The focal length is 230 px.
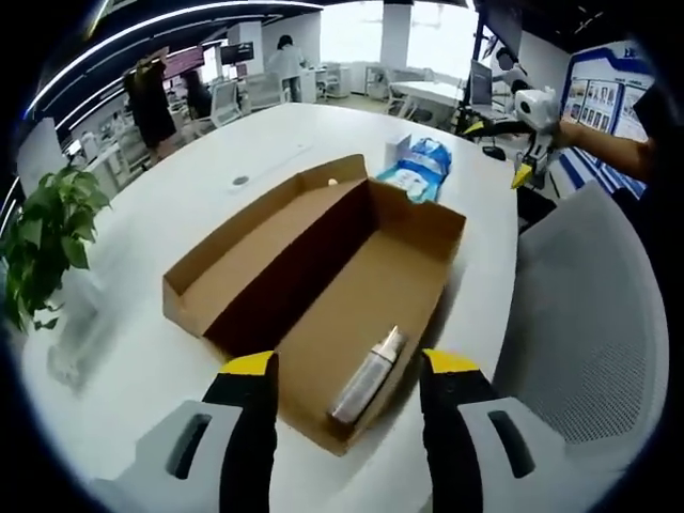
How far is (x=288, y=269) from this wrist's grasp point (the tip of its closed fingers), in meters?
0.136

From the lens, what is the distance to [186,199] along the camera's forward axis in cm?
43.3

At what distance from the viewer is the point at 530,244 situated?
0.337m

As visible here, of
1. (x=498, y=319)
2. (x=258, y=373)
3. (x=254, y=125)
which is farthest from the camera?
(x=254, y=125)

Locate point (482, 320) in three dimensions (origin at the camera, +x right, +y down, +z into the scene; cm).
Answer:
(18.4, 9.2, 26.8)

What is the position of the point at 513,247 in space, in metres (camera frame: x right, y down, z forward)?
(0.317, -0.014, 0.358)

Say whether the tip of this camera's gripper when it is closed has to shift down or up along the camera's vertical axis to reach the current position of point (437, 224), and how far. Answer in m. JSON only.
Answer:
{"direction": "up", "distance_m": 0.091}

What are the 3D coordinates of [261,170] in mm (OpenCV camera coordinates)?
(-221, -207, 500)

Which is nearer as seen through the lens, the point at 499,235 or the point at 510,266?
the point at 510,266

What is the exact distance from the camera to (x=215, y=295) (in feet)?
0.681

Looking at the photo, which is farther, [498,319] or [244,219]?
[244,219]

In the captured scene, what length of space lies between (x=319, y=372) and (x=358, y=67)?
18.058 feet

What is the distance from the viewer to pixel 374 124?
73.4 centimetres

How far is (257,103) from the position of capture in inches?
89.26

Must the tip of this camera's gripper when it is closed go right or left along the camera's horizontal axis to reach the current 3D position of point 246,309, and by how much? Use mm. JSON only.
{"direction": "left", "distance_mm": 99}

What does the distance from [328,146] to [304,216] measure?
392mm

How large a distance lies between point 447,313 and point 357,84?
5.423m

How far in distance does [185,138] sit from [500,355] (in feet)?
10.340

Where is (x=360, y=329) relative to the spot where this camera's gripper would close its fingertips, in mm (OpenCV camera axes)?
(14, 39, 135)

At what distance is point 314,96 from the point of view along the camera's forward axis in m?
3.444

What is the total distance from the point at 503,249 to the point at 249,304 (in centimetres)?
41.9

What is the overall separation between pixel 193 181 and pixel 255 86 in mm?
2666

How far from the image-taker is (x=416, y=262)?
32.6cm

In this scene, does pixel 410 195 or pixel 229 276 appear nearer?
pixel 229 276

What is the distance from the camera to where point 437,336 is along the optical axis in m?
0.256

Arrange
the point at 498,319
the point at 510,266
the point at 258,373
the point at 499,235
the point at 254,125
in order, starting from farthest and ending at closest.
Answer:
the point at 254,125 → the point at 499,235 → the point at 510,266 → the point at 498,319 → the point at 258,373

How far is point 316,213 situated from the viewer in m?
0.268
